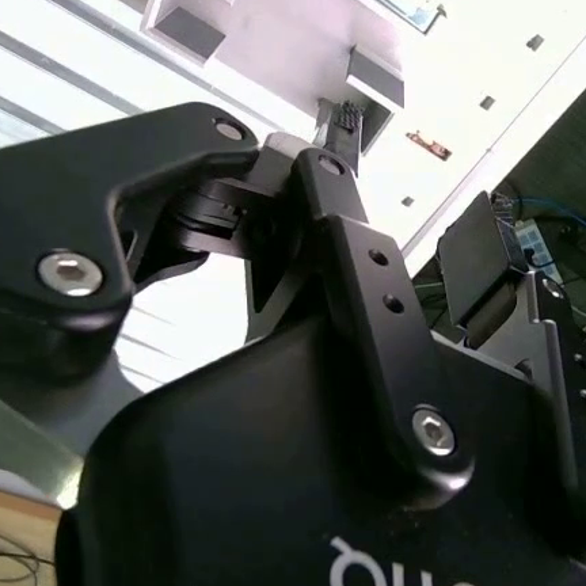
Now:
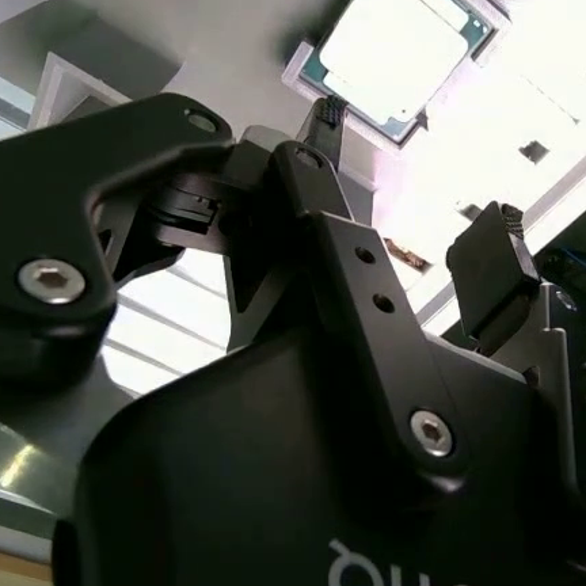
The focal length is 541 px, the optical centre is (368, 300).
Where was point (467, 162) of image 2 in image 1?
[476, 51]
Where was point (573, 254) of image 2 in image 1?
[585, 221]
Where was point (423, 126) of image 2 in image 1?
[440, 14]
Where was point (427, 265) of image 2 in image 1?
[447, 151]
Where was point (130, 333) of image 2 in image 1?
hidden
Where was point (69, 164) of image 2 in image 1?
on the gripper
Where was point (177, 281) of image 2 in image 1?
hidden
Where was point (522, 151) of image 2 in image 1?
[521, 39]
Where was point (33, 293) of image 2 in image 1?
on the gripper
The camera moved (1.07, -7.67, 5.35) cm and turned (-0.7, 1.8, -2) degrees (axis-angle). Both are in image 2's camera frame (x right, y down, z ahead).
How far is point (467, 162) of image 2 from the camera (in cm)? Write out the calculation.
In image 1: (476, 51)
Lens distortion: small
Without the rotation = (476, 51) rotated by (0.7, -1.8, 2) degrees = (468, 48)
Disparity in y = 48 - 162 = -114 px
Pixels from centre = 48 - 300 = -252 px
Depth = (focal length * move down - pixels from centre * move ahead) / disparity = (541 * (-7.67) - (-252) * 5.35) / (-114) = (-4149.47 - (-1348.2)) / (-114) = -2801.27 / (-114) = 24.6 cm
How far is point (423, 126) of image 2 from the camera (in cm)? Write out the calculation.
In image 1: (440, 14)
Lens distortion: small
Without the rotation = (440, 14) rotated by (0.7, -1.8, 2) degrees = (433, 9)
Disparity in y = 9 - 126 = -117 px
Pixels from centre = 9 - 300 = -291 px
Depth = (focal length * move down - pixels from centre * move ahead) / disparity = (541 * (-7.67) - (-291) * 5.35) / (-117) = (-4149.47 - (-1556.85)) / (-117) = -2592.62 / (-117) = 22.2 cm
